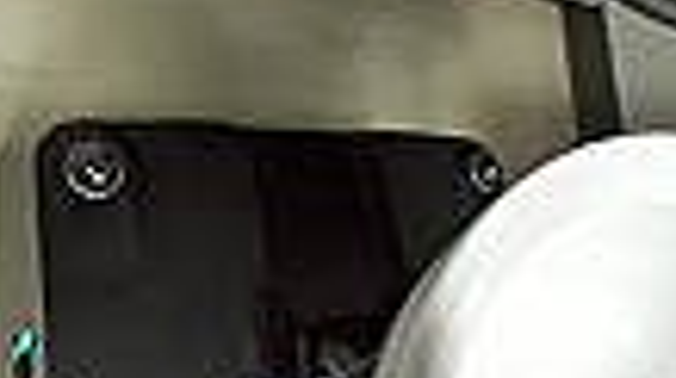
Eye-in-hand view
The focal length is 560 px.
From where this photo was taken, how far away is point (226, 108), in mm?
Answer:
940 mm
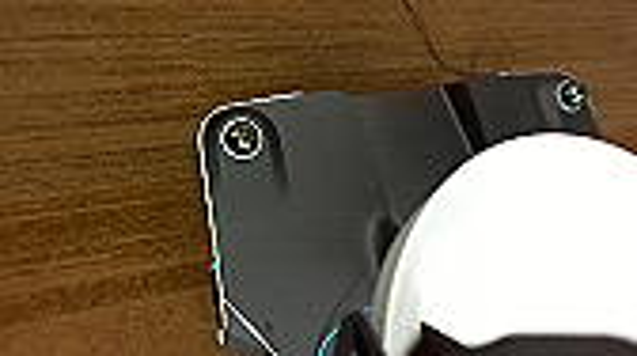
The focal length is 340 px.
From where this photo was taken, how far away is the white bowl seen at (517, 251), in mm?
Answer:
138 mm
